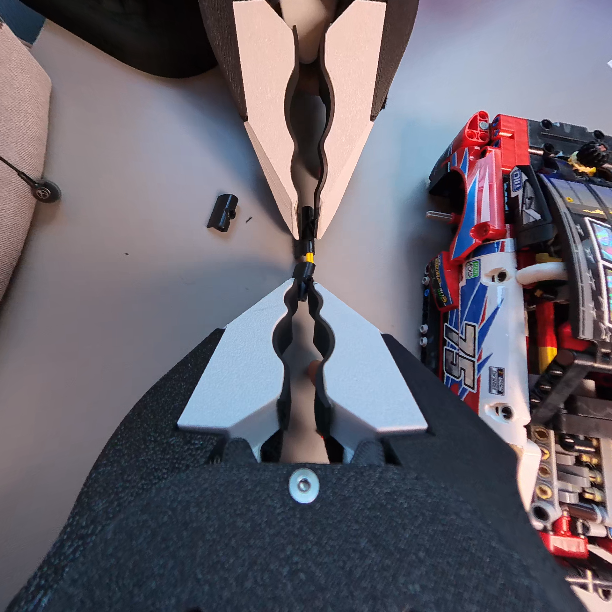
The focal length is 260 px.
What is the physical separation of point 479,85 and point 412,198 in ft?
0.42

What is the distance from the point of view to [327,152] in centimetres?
13.1

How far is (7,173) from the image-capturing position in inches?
5.90

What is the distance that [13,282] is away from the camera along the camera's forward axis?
0.491 ft

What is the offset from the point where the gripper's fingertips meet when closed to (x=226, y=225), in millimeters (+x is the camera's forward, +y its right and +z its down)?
(10, -50, -37)

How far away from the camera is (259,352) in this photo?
0.281 feet

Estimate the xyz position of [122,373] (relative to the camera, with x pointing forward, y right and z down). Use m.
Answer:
(0.145, -0.103, 0.038)

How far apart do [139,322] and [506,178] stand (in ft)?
0.72

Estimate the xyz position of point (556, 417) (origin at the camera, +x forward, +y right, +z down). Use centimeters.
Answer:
(10.9, 10.6, 4.7)

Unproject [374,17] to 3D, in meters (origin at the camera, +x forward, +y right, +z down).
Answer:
(0.109, 0.029, -0.123)

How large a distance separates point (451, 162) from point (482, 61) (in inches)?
5.79

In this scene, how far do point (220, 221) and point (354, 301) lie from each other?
0.324 ft

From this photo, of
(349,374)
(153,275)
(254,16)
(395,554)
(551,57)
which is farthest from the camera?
(551,57)

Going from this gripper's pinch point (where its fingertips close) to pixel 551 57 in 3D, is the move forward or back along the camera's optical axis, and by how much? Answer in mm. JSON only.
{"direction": "forward", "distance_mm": 77}

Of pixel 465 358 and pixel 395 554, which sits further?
pixel 465 358

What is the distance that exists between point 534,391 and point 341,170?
137 mm

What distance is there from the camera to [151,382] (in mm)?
145

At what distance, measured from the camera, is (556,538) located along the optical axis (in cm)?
12.0

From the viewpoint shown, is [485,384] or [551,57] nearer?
[485,384]

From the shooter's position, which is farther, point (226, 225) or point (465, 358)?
point (226, 225)

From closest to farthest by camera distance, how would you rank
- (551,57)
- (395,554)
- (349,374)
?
1. (395,554)
2. (349,374)
3. (551,57)

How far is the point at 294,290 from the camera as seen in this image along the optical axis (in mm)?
123

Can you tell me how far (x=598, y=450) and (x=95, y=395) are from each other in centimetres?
25.9

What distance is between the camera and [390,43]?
0.371 ft

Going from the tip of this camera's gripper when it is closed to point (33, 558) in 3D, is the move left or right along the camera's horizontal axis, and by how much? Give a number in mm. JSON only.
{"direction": "left", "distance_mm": 131}

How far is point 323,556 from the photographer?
4.1 cm

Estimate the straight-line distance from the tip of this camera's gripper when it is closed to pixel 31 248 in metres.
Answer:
0.17
